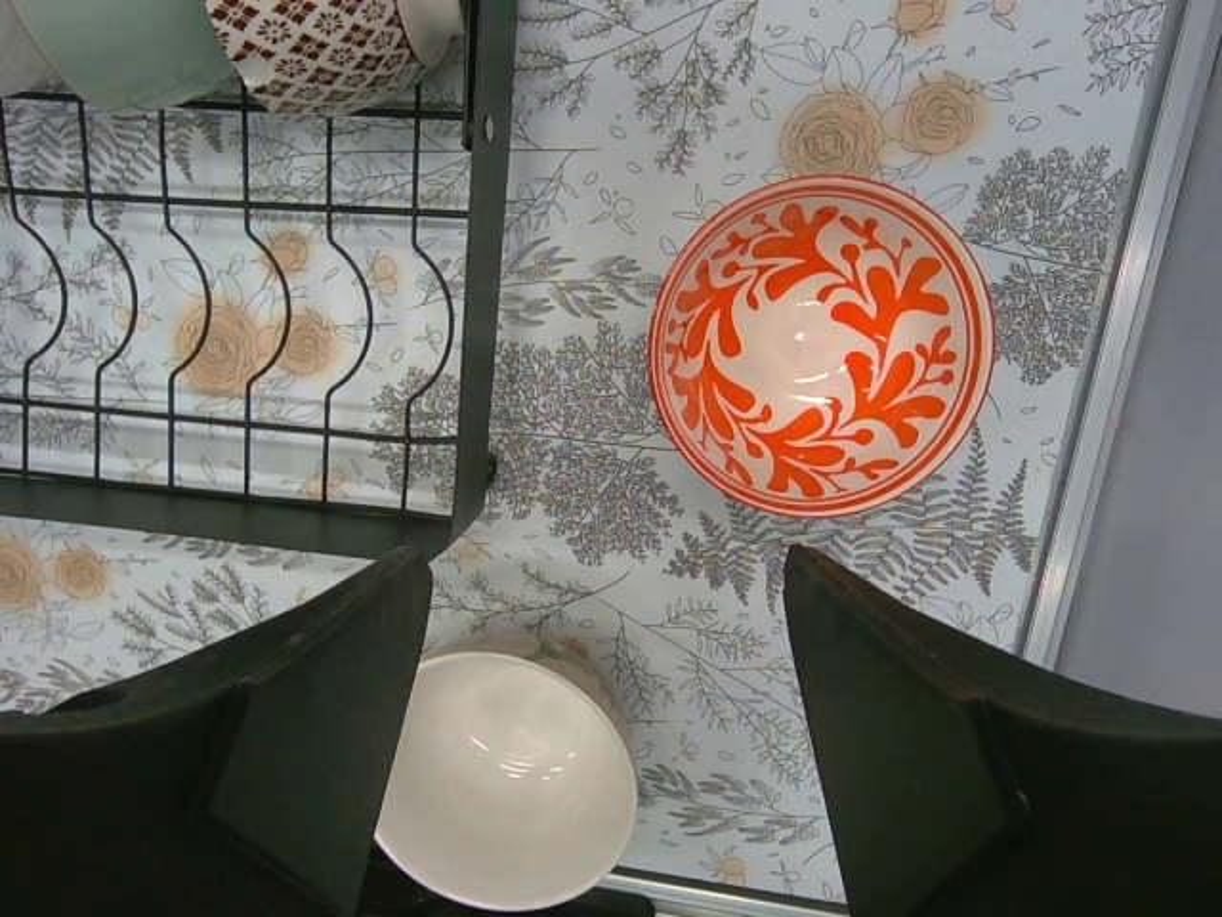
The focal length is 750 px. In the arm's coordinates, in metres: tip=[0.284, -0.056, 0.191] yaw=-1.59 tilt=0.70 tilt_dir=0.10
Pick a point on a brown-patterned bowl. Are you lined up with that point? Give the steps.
Brown-patterned bowl: pixel (316, 46)
Going straight down, the gripper lands at: (654, 435)
Error right in the image: about -0.094 m
Error up in the image: about 0.128 m
Image right, in the arm's axes = (cos(yaw), sin(yaw)) = (cos(-1.59), sin(-1.59)) = (-0.019, -1.000)
Image up, in the arm's axes = (-sin(yaw), cos(yaw)) = (1.000, -0.019)
Move = error right * image right + error up * image up = -0.094 * (-0.019, -1.000) + 0.128 * (1.000, -0.019) = (0.130, 0.092) m
Goal = tip + move = (0.284, -0.056) + (0.130, 0.092) = (0.414, 0.036) m
Length of the move = sqrt(0.130^2 + 0.092^2) = 0.159 m
Lined up (within 0.02 m)? 0.159 >= 0.02, so no
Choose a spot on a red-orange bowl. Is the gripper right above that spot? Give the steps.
Red-orange bowl: pixel (821, 344)
Going straight down, the gripper lands at: (654, 435)
Error right in the image: about 0.066 m
Error up in the image: about 0.040 m
Image right, in the arm's axes = (cos(yaw), sin(yaw)) = (cos(-1.59), sin(-1.59)) = (-0.019, -1.000)
Image up, in the arm's axes = (-sin(yaw), cos(yaw)) = (1.000, -0.019)
Move = error right * image right + error up * image up = 0.066 * (-0.019, -1.000) + 0.040 * (1.000, -0.019) = (0.039, -0.067) m
Goal = tip + move = (0.284, -0.056) + (0.039, -0.067) = (0.323, -0.123) m
Length of the move = sqrt(0.039^2 + (-0.067)^2) = 0.078 m
Lined up (within 0.02 m)? 0.078 >= 0.02, so no
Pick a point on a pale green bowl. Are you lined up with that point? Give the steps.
Pale green bowl: pixel (115, 39)
Going straight down, the gripper lands at: (654, 435)
Error right in the image: about -0.157 m
Error up in the image: about 0.132 m
Image right, in the arm's axes = (cos(yaw), sin(yaw)) = (cos(-1.59), sin(-1.59)) = (-0.019, -1.000)
Image up, in the arm's axes = (-sin(yaw), cos(yaw)) = (1.000, -0.019)
Move = error right * image right + error up * image up = -0.157 * (-0.019, -1.000) + 0.132 * (1.000, -0.019) = (0.135, 0.154) m
Goal = tip + move = (0.284, -0.056) + (0.135, 0.154) = (0.419, 0.098) m
Length of the move = sqrt(0.135^2 + 0.154^2) = 0.205 m
Lined up (within 0.02 m)? 0.205 >= 0.02, so no
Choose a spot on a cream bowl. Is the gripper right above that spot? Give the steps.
Cream bowl: pixel (506, 774)
Going straight down, the gripper lands at: (654, 435)
Error right in the image: about -0.069 m
Error up in the image: about -0.162 m
Image right, in the arm's axes = (cos(yaw), sin(yaw)) = (cos(-1.59), sin(-1.59)) = (-0.019, -1.000)
Image up, in the arm's axes = (-sin(yaw), cos(yaw)) = (1.000, -0.019)
Move = error right * image right + error up * image up = -0.069 * (-0.019, -1.000) + (-0.162) * (1.000, -0.019) = (-0.161, 0.072) m
Goal = tip + move = (0.284, -0.056) + (-0.161, 0.072) = (0.123, 0.016) m
Length of the move = sqrt((-0.161)^2 + 0.072^2) = 0.176 m
Lined up (within 0.02 m)? 0.176 >= 0.02, so no
